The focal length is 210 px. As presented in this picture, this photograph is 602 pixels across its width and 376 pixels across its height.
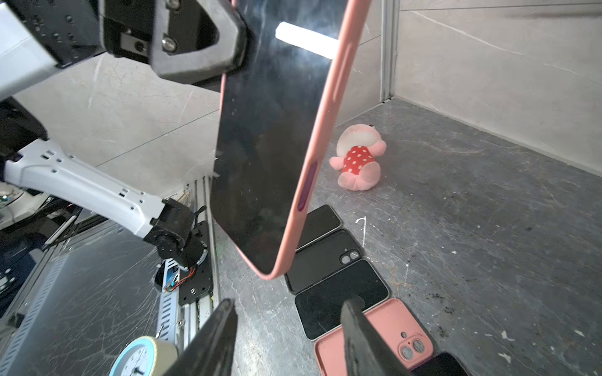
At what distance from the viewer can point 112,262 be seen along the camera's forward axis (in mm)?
566

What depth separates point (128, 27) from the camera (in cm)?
12.7

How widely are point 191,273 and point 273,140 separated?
0.46 m

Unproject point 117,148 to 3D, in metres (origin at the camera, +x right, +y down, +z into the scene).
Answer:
(-0.497, -0.108, 0.608)

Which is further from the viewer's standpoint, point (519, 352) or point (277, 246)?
point (519, 352)

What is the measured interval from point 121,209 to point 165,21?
0.34 m

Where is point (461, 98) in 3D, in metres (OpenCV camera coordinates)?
(0.460, -0.225, 0.561)

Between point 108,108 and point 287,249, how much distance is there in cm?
69.7

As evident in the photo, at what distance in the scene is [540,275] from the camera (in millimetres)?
302

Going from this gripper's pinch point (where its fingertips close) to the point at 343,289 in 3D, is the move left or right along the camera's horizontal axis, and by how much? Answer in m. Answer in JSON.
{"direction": "right", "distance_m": 0.090}

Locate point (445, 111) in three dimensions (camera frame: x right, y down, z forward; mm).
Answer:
(450, -207, 609)

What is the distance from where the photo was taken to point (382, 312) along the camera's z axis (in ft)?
1.05

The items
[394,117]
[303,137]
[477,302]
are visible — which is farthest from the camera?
[394,117]

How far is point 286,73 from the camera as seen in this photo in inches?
3.35

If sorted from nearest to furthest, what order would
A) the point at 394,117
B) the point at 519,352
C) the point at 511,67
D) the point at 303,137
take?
the point at 303,137
the point at 519,352
the point at 511,67
the point at 394,117

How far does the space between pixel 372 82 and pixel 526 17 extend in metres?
0.40

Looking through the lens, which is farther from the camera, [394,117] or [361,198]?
[394,117]

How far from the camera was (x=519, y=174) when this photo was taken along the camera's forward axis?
415mm

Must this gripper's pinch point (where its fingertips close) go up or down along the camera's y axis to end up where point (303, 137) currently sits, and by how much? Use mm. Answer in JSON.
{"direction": "up", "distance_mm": 69}

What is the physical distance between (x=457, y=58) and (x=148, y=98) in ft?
2.69

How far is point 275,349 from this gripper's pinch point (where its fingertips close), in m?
0.30

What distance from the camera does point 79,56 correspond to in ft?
0.62

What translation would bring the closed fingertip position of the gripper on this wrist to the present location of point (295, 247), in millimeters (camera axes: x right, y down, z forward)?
(2, -25, 3)

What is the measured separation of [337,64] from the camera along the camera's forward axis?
0.07 m

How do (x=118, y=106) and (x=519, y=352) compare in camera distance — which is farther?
(x=118, y=106)

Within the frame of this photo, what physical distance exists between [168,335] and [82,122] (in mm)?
548

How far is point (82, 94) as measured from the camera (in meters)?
0.52
